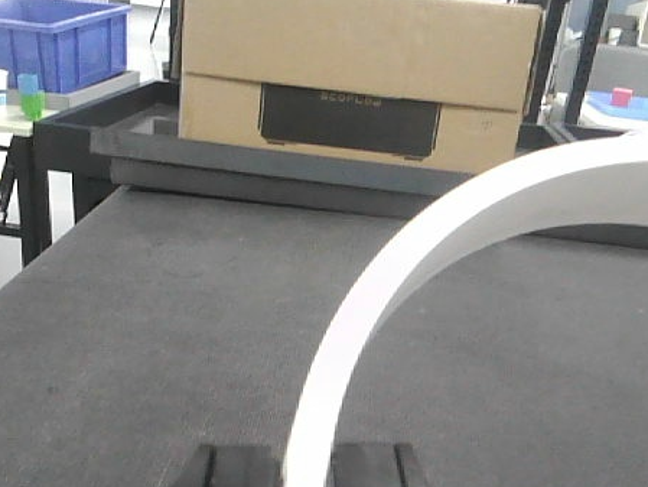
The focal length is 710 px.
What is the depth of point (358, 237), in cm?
89.8
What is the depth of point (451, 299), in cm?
75.8
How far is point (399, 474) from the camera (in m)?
0.097
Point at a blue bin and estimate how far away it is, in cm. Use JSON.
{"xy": [68, 41], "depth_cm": 152.3}
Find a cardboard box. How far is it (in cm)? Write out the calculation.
Location: (344, 72)
Endpoints: (184, 53), (525, 92)
Apparent span = √((525 − 184)² + (92 − 53)²) = 343 px
Real span ≈ 44.6 cm
Distance = focal length × real span ÷ apparent span = 710 × 44.6 ÷ 343 = 92.3 cm
